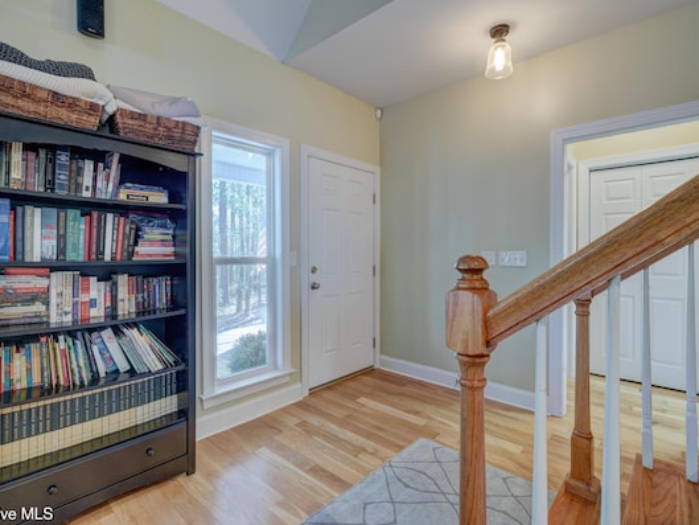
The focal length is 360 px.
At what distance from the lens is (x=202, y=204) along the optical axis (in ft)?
7.39

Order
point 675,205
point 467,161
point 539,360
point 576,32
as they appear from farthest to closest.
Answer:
point 467,161 > point 576,32 > point 539,360 > point 675,205

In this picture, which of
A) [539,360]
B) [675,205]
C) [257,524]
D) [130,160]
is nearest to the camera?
[675,205]

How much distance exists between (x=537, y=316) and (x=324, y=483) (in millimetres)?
1636

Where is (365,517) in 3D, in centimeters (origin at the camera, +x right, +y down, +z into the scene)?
(7, 114, 161)

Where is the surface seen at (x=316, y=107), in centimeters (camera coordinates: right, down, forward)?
(-27, -129, 297)

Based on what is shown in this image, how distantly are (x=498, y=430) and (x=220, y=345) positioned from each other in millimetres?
1938

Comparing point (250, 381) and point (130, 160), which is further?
point (250, 381)

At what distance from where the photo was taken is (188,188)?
186 cm

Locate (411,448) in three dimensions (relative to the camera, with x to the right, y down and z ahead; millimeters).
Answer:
(369, 1104, 2132)

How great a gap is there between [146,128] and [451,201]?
2.29m

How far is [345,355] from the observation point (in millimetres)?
3268

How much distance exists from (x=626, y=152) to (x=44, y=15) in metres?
4.23

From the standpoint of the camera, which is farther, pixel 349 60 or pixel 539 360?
pixel 349 60

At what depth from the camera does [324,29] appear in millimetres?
2396

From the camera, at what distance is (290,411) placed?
2659mm

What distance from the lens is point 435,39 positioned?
2.35 m

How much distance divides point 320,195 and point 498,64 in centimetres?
157

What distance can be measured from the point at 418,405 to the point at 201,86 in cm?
268

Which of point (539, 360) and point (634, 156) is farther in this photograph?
point (634, 156)

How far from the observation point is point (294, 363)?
2852 millimetres

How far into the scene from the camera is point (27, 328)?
1496mm

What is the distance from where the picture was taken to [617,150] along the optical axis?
323cm
